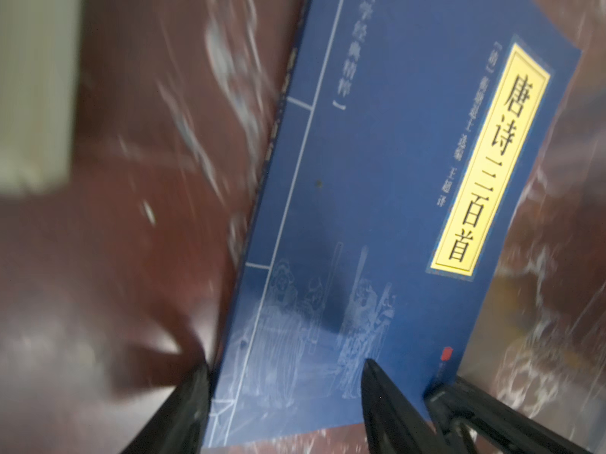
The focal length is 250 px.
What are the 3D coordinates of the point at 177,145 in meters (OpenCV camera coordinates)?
(-0.037, -0.023, 0.073)

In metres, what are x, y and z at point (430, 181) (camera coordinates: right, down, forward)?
(0.054, -0.018, 0.112)

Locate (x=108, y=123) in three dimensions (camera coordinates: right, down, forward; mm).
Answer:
(-52, -26, 64)

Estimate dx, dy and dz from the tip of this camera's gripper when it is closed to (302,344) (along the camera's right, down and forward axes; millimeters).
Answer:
(6, -5, 9)

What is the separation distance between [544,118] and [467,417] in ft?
0.477

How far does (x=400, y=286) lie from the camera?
119mm

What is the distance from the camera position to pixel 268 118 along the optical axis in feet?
0.272

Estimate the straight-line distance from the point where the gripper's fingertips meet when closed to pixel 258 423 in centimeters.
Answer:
3.1

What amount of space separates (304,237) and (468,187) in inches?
3.30

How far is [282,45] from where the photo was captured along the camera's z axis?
0.079 metres

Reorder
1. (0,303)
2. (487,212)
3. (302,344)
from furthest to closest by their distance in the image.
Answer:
1. (487,212)
2. (302,344)
3. (0,303)

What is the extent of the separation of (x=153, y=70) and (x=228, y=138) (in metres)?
0.025

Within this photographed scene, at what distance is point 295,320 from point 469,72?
0.118m

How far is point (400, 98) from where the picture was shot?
0.097m

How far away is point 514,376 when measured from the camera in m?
0.220

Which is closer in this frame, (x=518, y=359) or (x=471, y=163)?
(x=471, y=163)

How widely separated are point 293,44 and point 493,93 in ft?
0.306

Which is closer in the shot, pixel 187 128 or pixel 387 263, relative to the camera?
pixel 187 128

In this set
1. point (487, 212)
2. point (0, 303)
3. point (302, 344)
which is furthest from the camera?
point (487, 212)

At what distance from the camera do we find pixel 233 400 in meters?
0.097

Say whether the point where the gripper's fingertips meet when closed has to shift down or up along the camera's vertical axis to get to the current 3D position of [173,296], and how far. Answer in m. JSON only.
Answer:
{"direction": "up", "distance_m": 0.028}

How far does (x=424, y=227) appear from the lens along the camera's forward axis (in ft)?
0.383

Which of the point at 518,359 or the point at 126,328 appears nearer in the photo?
the point at 126,328

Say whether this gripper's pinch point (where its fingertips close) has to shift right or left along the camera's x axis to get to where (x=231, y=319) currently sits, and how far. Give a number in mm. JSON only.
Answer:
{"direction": "left", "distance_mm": 19}

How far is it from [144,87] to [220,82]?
21 millimetres

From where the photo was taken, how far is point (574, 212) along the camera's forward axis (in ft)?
0.634

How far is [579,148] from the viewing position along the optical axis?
0.174m
